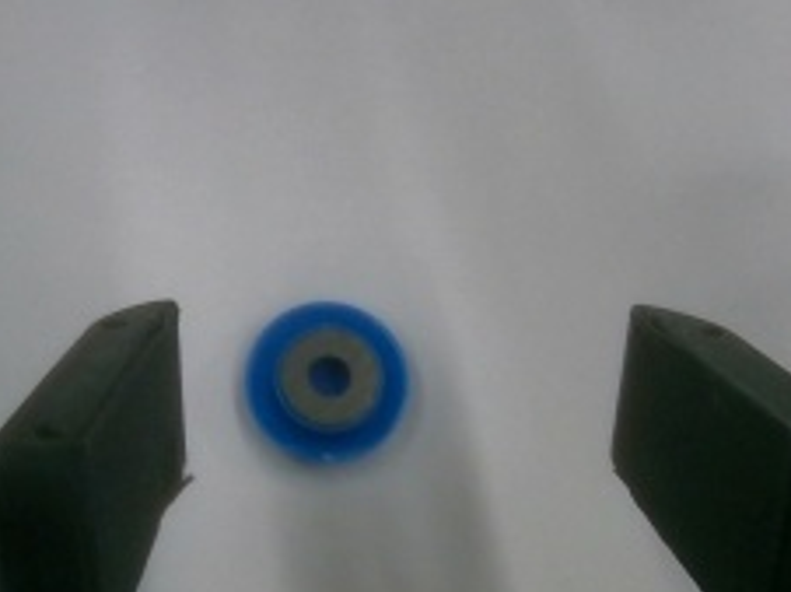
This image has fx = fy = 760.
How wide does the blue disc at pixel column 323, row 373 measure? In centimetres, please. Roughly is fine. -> The blue disc at pixel column 323, row 373: about 3 centimetres.
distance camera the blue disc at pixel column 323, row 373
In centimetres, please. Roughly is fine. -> 14 centimetres, roughly.
